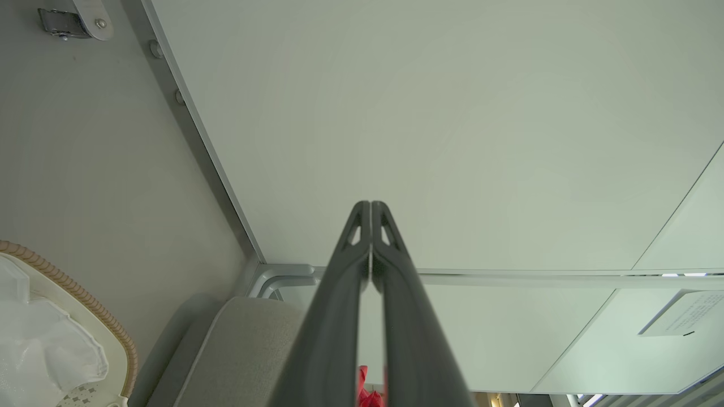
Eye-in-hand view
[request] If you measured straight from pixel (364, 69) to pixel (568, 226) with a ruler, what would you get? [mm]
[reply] 624
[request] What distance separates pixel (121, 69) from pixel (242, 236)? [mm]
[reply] 567
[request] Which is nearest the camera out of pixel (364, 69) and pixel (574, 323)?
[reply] pixel (364, 69)
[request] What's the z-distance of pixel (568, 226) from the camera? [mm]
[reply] 678
